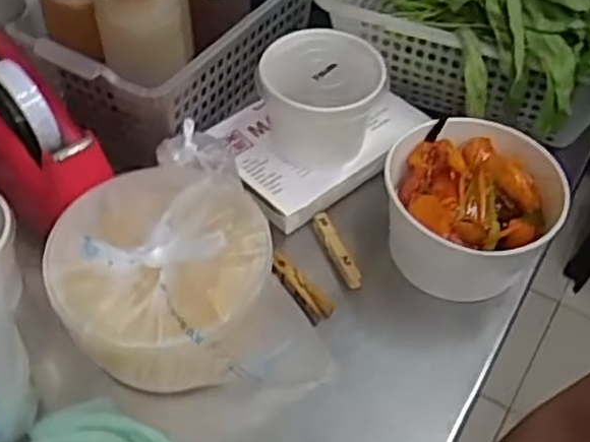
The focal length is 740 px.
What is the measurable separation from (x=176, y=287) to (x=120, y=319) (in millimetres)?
40

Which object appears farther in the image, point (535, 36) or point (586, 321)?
point (586, 321)

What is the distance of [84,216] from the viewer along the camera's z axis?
1.664ft

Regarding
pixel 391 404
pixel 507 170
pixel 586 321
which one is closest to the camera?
pixel 391 404

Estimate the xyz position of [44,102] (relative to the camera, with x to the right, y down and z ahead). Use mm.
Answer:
(-193, -92, 574)

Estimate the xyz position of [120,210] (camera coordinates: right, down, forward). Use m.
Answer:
(-0.123, -0.007, 0.524)

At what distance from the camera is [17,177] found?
610 mm

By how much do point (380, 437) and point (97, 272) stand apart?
22.0 cm

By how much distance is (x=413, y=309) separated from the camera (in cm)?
58.6

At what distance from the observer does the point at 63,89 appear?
2.121 ft

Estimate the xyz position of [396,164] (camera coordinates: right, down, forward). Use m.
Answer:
(0.081, -0.046, 0.597)

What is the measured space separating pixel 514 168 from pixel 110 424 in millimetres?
354

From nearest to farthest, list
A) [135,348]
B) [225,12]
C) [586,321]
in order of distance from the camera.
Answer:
1. [135,348]
2. [225,12]
3. [586,321]

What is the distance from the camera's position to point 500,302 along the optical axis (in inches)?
22.80

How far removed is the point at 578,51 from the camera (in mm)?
596

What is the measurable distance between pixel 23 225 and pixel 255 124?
0.22m

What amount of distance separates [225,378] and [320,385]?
70 mm

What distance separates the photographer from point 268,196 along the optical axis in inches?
23.29

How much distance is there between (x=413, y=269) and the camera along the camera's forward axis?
0.57 meters

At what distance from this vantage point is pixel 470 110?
2.015 feet

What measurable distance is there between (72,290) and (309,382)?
0.18 m

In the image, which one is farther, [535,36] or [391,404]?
[535,36]

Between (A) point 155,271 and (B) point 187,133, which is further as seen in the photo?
(B) point 187,133
